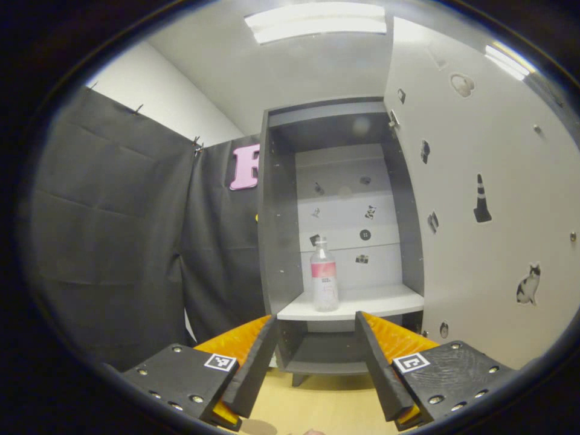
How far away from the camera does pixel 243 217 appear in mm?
1031

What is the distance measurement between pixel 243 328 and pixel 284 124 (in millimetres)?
578

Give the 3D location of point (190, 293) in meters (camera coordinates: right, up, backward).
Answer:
(-0.627, -0.515, -0.981)

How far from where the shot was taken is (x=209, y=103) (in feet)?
6.486

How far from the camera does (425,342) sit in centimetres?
7.0

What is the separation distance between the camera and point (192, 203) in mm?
1153

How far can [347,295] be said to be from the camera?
53.4 centimetres

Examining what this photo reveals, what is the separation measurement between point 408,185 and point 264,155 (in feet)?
1.295

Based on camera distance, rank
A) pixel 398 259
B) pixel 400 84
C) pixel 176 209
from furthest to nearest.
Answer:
pixel 176 209 → pixel 398 259 → pixel 400 84

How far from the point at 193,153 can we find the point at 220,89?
1.367 meters

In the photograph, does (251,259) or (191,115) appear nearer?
(251,259)

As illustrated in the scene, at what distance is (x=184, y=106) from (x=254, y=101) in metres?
0.978

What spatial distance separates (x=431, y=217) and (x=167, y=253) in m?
1.222

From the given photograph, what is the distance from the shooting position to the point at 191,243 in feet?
3.487

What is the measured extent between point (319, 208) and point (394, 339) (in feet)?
2.126

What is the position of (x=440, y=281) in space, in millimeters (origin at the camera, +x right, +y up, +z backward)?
(246, -124, -231)

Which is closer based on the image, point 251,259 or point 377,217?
point 377,217

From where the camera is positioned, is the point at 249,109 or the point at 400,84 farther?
the point at 249,109

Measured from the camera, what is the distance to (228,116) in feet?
7.901

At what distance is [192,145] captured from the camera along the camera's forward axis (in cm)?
131.2

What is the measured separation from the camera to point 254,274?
928mm

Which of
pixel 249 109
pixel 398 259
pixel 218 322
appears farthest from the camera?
pixel 249 109

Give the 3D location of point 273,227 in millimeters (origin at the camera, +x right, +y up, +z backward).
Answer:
(-42, -29, -494)
